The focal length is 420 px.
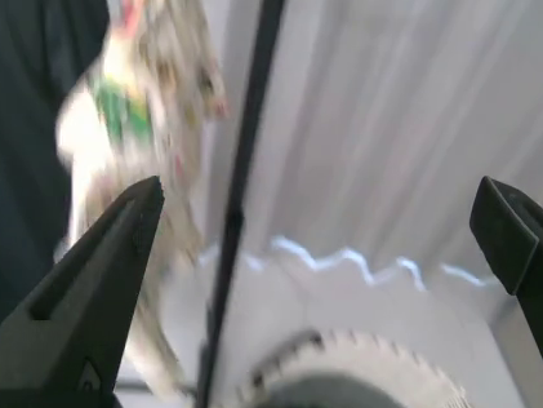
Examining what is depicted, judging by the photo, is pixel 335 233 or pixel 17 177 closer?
pixel 17 177

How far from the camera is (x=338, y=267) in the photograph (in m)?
1.426

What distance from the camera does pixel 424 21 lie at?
2.938 ft

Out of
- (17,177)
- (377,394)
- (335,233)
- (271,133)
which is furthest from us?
(335,233)

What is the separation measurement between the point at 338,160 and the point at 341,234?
12.34 inches

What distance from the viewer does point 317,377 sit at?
0.838 metres

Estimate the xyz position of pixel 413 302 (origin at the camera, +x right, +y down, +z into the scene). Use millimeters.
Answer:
(486, 335, 1395)

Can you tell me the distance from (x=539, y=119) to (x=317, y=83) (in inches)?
23.55

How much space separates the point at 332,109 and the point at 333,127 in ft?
0.184

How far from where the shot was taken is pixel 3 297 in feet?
1.850

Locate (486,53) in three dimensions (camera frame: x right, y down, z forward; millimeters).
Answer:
(501, -350, 934)

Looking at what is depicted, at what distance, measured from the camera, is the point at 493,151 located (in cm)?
112.0

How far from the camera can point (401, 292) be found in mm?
1413

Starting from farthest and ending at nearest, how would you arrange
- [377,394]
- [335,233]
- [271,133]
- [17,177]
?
[335,233] > [271,133] > [377,394] > [17,177]

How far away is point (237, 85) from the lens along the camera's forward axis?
39.31 inches

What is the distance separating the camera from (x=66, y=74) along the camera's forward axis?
1.732ft

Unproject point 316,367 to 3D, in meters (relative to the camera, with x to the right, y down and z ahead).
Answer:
(0.089, 0.316, 0.804)

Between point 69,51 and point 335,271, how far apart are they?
1.099m

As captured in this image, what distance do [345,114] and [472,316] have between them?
0.869 m

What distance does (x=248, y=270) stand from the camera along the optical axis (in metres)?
1.349

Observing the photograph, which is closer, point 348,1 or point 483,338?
point 348,1

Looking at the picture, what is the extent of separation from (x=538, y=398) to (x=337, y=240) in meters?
0.748

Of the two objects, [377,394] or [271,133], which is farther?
[271,133]
